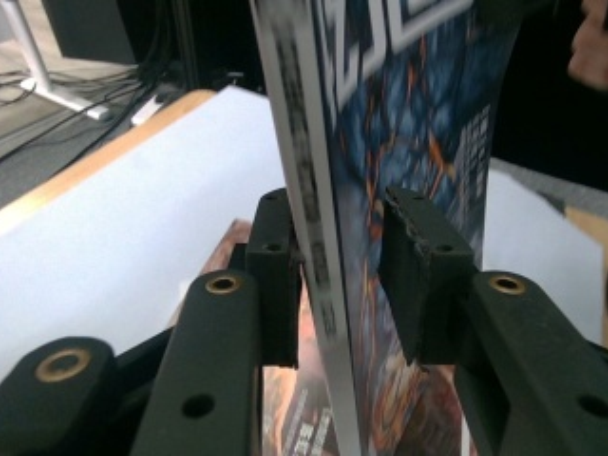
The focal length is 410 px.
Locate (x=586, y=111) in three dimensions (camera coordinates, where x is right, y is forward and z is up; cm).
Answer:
(73.7, 104.7, 30.5)

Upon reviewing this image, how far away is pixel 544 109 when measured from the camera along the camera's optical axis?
1.094m

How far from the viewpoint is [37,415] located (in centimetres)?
5.1

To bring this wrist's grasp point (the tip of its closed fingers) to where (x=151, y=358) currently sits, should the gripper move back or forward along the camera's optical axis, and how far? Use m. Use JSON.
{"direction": "back", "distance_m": 0.037}

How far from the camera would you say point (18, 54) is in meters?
2.076

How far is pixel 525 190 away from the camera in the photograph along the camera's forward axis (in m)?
0.456

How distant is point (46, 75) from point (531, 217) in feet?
6.632

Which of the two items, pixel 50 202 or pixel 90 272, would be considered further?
pixel 50 202

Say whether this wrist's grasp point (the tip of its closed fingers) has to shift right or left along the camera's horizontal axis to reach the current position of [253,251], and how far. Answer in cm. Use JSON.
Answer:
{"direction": "left", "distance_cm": 2.3}

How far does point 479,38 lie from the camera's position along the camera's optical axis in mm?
169

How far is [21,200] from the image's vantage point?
0.446 meters

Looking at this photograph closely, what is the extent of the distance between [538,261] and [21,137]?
6.020ft

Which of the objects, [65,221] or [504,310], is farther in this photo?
[65,221]

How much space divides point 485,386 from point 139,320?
0.991ft

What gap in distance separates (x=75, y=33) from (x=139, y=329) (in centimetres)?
188.1

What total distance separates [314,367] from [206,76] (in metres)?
1.552

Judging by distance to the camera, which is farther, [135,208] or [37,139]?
[37,139]

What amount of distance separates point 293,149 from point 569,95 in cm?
122.2

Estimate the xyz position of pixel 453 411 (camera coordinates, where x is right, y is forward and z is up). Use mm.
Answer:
(92, 251, -114)

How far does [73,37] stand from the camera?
176.9 cm

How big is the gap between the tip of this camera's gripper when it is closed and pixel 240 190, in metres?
0.338

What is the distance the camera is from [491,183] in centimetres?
46.2

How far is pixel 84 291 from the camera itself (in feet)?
1.121

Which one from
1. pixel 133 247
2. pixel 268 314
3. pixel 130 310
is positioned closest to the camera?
pixel 268 314

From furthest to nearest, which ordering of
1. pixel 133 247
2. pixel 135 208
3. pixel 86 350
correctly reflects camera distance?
1. pixel 135 208
2. pixel 133 247
3. pixel 86 350

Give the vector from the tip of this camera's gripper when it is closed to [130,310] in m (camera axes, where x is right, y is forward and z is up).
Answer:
(-0.151, 0.219, -0.064)

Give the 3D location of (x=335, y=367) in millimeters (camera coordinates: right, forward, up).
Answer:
(9, 113, -38)
